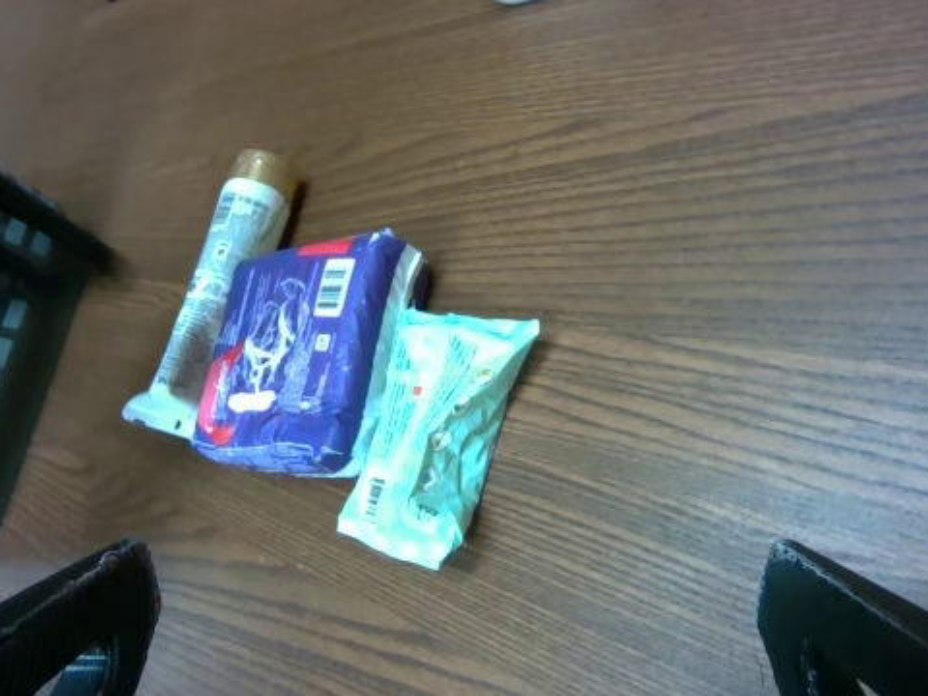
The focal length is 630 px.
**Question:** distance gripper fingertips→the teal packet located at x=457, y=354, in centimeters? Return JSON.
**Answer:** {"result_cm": 21.8}

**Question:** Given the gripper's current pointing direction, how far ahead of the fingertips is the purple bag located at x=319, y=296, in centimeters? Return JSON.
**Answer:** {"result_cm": 24.2}

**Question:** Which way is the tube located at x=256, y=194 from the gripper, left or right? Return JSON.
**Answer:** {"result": "left"}

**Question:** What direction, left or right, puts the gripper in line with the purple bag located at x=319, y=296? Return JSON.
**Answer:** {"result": "left"}

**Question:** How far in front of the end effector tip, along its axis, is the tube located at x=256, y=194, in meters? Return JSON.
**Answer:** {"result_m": 0.343}

